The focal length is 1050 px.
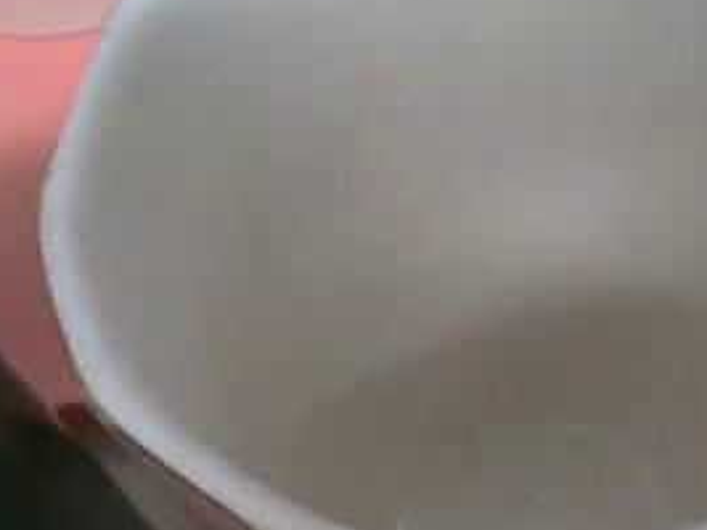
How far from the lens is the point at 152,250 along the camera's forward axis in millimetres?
99

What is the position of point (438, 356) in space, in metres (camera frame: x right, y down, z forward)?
(0.012, 0.013, 0.146)

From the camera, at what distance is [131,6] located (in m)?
0.099

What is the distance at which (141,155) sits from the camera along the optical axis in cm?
9.8

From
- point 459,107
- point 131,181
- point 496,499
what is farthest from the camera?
point 496,499

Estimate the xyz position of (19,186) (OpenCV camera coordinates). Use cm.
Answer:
(-7.1, -1.6, 23.3)

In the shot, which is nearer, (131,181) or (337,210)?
(131,181)

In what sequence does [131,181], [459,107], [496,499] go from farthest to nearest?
[496,499] → [459,107] → [131,181]

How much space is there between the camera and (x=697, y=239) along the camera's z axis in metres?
0.124

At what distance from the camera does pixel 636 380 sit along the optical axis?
0.473 ft

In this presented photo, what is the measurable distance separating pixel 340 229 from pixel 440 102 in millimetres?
19

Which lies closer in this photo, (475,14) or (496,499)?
(475,14)

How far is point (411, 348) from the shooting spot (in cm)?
14.3

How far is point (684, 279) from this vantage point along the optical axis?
12.8cm

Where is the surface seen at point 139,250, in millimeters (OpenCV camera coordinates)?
(-19, -1, 97)

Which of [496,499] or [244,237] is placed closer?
[244,237]

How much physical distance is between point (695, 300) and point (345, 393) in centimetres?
4.7

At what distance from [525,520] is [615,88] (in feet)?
0.219

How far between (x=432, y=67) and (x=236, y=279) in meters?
0.033

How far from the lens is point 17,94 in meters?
0.246

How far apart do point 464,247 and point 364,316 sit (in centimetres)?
1.6

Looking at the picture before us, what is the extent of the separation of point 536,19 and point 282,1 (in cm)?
2.9

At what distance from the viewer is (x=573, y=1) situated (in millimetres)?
115
